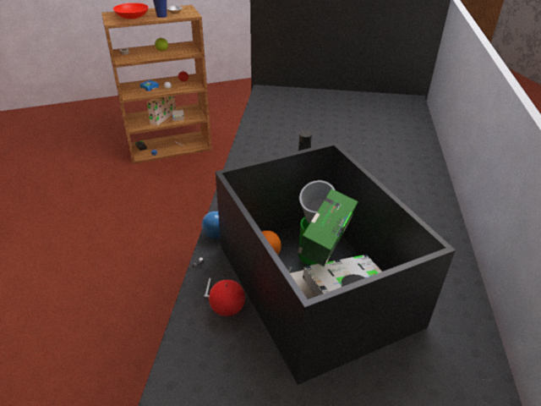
Operator: Check whether the box @ [327, 227] lies at a greater depth than the point at [456, 283].
a) Yes
b) No
Robot: b) No
Operator: how far away is the point at [255, 154] from the camera in this shot
a) 263 centimeters
b) 146 centimeters
Robot: b) 146 centimeters
Operator: The ball @ [211, 225] and the point at [12, 310]: which one is nearer to the camera?
a) the point at [12, 310]
b) the ball @ [211, 225]
Robot: b) the ball @ [211, 225]
Operator: what is distance of the point at [71, 339] to the camera
a) 131 centimeters
b) 291 centimeters
c) 433 centimeters
d) 195 centimeters
Robot: d) 195 centimeters
Operator: Tell me how far into the scene the point at [467, 2] sits, measured from the camera.
a) 549 centimeters
b) 182 centimeters
c) 316 centimeters
d) 953 centimeters
Robot: b) 182 centimeters
Operator: What distance separates the point at [126, 180] from the camera?
a) 285 centimeters
b) 569 centimeters
c) 143 centimeters
Robot: a) 285 centimeters
Operator: Measure the point at [467, 2] to the ball @ [211, 225], straight line.
a) 143 centimeters
b) 87 centimeters
Robot: a) 143 centimeters
Operator: Has the point at [443, 150] got more than 300 centimeters of space between it and the camera?
a) No
b) Yes
Robot: a) No
